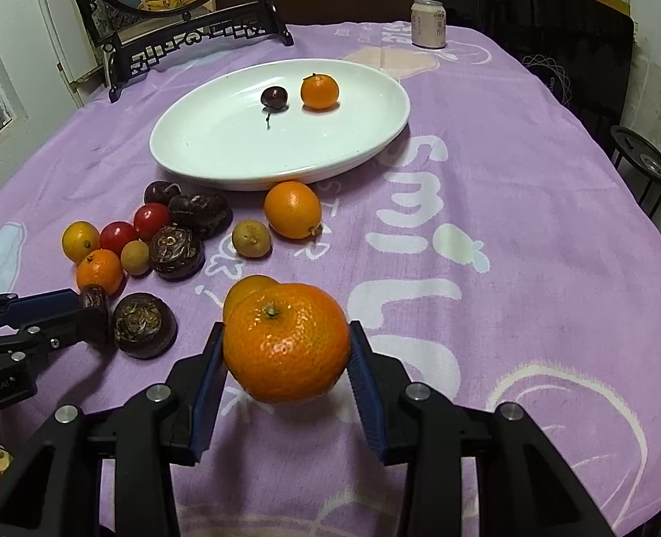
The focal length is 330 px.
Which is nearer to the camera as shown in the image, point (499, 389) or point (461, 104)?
point (499, 389)

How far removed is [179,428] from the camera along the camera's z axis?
66mm

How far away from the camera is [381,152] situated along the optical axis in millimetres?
270

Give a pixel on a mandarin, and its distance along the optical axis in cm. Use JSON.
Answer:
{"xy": [286, 342], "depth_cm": 9.6}

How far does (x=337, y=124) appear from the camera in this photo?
0.29 meters

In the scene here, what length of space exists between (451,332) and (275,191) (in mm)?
138

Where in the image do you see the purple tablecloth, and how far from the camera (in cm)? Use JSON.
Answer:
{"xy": [532, 273], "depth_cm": 18.2}

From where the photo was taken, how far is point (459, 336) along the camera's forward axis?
6.44 inches

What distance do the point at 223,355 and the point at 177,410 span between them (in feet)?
0.11

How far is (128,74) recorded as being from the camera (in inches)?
19.80

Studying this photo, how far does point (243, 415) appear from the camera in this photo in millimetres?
145

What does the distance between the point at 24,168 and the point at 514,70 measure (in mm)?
833

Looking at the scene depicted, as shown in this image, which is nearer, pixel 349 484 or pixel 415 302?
pixel 349 484

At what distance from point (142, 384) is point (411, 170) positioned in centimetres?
24.6

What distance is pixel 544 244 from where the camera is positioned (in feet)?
0.64

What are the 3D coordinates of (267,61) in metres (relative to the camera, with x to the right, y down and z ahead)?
(-0.097, -0.350, 0.465)

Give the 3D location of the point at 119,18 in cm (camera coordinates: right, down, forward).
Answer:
(-100.3, -123.5, 99.0)

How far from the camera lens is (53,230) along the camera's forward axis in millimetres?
238

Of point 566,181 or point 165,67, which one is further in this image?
point 165,67
